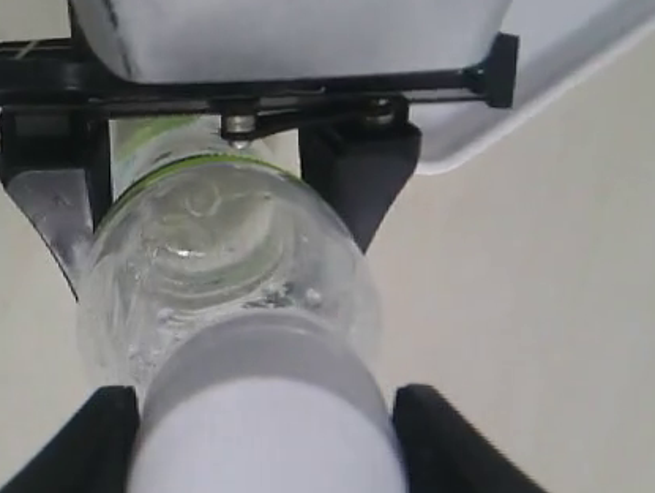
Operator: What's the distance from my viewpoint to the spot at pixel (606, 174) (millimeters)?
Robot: Roughly 405 mm.
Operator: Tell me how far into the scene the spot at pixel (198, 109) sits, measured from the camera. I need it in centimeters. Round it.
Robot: Roughly 18 cm.
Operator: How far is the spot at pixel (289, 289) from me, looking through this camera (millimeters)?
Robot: Roughly 155 mm.
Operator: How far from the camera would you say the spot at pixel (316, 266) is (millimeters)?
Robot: Roughly 159 mm.
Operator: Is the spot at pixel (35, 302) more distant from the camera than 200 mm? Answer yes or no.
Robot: Yes.
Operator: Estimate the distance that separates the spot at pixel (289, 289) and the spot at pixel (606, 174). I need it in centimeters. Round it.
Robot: Roughly 29 cm.
